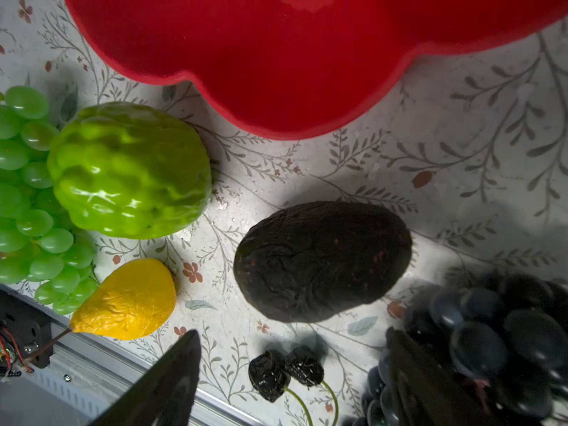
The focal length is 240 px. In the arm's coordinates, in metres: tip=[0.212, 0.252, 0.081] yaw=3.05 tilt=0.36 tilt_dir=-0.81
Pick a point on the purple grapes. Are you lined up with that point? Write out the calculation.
Purple grapes: pixel (519, 332)
Where the gripper would land: (303, 315)
Gap right in the image ~ 0.084 m
Gap up in the image ~ 0.008 m (measured in the arm's xy plane; from this camera angle, the point appears below the landing spot)
Image right, in the arm's axes = (cos(yaw), sin(yaw)) = (cos(3.05), sin(3.05)) = (-0.996, 0.091)
Image up, in the arm's axes = (-sin(yaw), cos(yaw)) = (-0.091, -0.996)
Move = gap right * image right + gap up * image up = 0.084 * (-0.996, 0.091) + 0.008 * (-0.091, -0.996) = (-0.084, 0.000) m
Goal = tip + move = (0.212, 0.252) + (-0.084, 0.000) = (0.128, 0.252) m
Distance to move = sqrt((-0.084)**2 + 0.000**2) = 0.084 m
Lined up (within 0.02 m)? 0.084 >= 0.02, so no
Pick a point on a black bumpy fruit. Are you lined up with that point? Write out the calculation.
Black bumpy fruit: pixel (322, 261)
Where the gripper would land: (303, 315)
Gap right in the image ~ 0.008 m
Gap up in the image ~ 0.025 m
Image right, in the arm's axes = (cos(yaw), sin(yaw)) = (cos(3.05), sin(3.05)) = (-0.996, 0.091)
Image up, in the arm's axes = (-sin(yaw), cos(yaw)) = (-0.091, -0.996)
Move = gap right * image right + gap up * image up = 0.008 * (-0.996, 0.091) + 0.025 * (-0.091, -0.996) = (-0.010, -0.024) m
Goal = tip + move = (0.212, 0.252) + (-0.010, -0.024) = (0.202, 0.228) m
Distance to move = sqrt((-0.010)**2 + (-0.024)**2) = 0.026 m
Lined up (within 0.02 m)? 0.026 >= 0.02, so no
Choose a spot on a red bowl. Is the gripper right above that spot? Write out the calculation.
Red bowl: pixel (299, 73)
Where the gripper would land: (303, 315)
Gap right in the image ~ -0.008 m
Gap up in the image ~ 0.103 m
Image right, in the arm's axes = (cos(yaw), sin(yaw)) = (cos(3.05), sin(3.05)) = (-0.996, 0.091)
Image up, in the arm's axes = (-sin(yaw), cos(yaw)) = (-0.091, -0.996)
Move = gap right * image right + gap up * image up = -0.008 * (-0.996, 0.091) + 0.103 * (-0.091, -0.996) = (-0.001, -0.103) m
Goal = tip + move = (0.212, 0.252) + (-0.001, -0.103) = (0.211, 0.149) m
Distance to move = sqrt((-0.001)**2 + (-0.103)**2) = 0.103 m
Lined up (within 0.02 m)? 0.103 >= 0.02, so no
